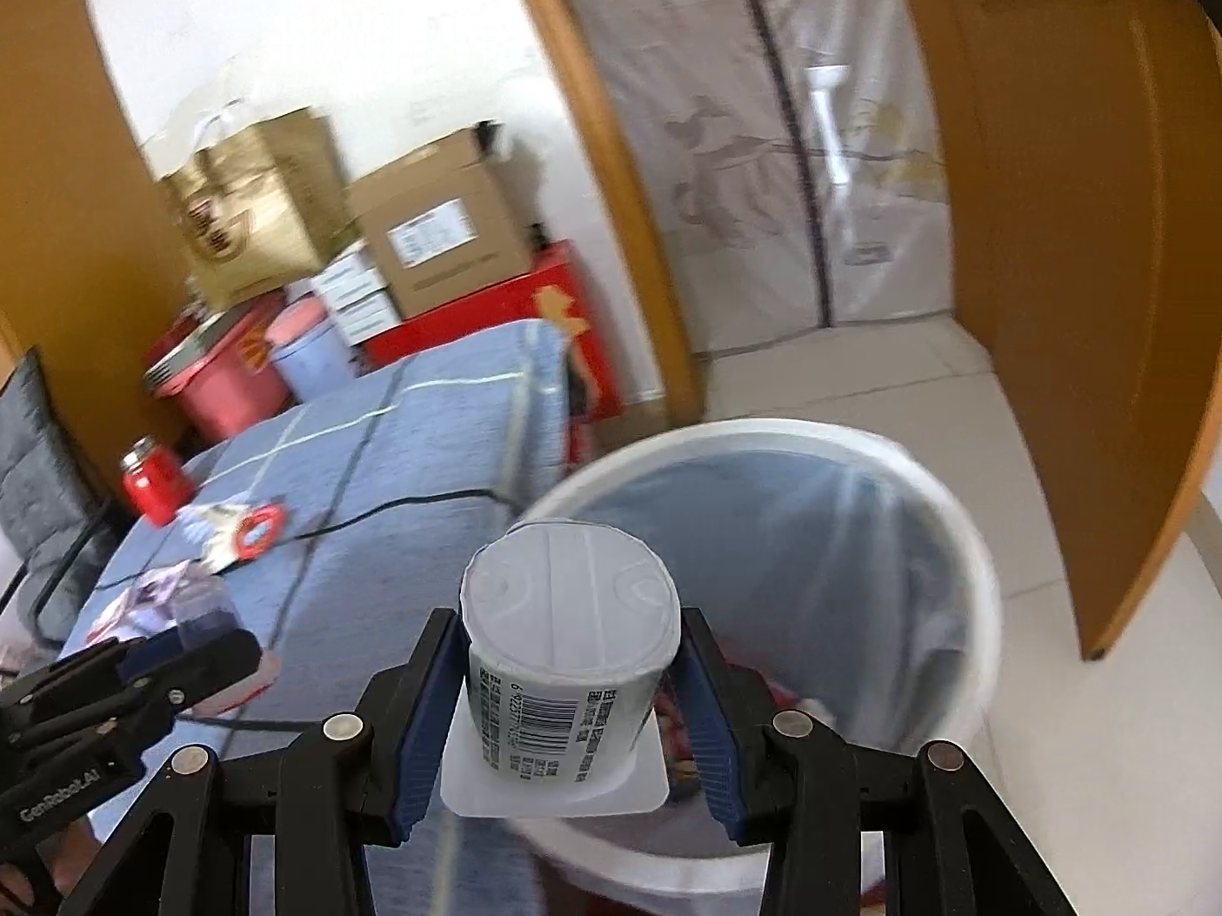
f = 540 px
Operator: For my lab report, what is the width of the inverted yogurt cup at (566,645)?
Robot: 3.7 cm
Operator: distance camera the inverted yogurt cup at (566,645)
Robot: 9.9 cm
